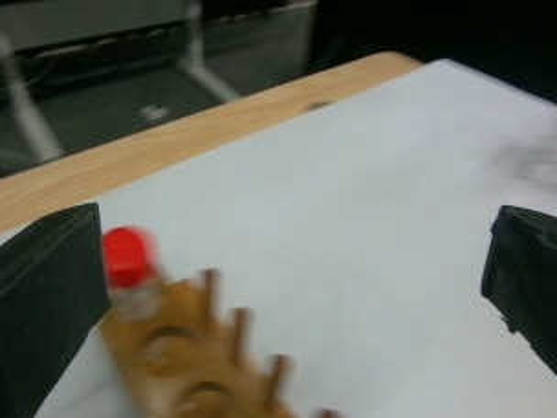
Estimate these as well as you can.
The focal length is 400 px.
Q: What's the distance from my viewpoint to the wooden rack at pixel (207, 371)?
A: About 0.221 m
Q: The red-capped tube at pixel (125, 270) vs the spot at (224, 44), which is nearer the lens?
A: The red-capped tube at pixel (125, 270)
Q: how far is it the wooden rack at pixel (207, 371) to the red-capped tube at pixel (125, 270)
A: About 0.114 m
Q: quick check: the spot at (548, 70) or the spot at (149, 68) closer to cam?
A: The spot at (548, 70)
Q: Compute the depth of the spot at (475, 140) in camera coordinates.
A: About 0.467 m
Q: How far does the camera sit from the spot at (109, 109)?
A: About 1.529 m
Q: Checking: how far is the spot at (151, 266) from my camera right now?
A: About 0.140 m
